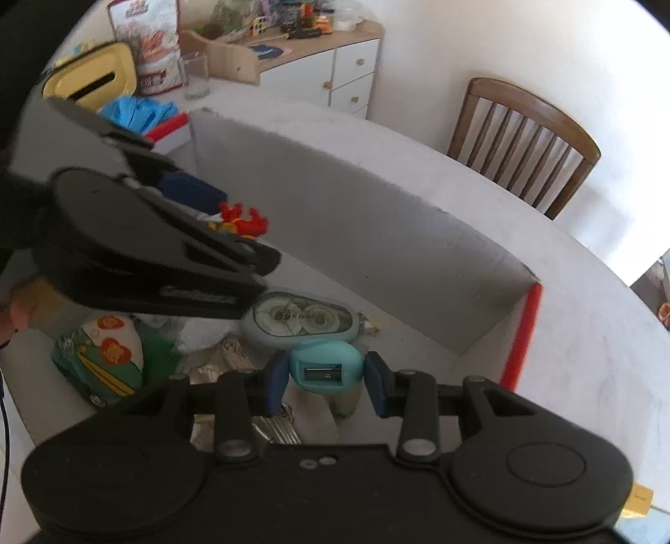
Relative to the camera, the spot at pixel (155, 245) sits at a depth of 7.9cm.
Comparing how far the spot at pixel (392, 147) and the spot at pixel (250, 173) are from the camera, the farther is the spot at pixel (392, 147).
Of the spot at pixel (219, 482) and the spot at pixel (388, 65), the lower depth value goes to the spot at pixel (219, 482).
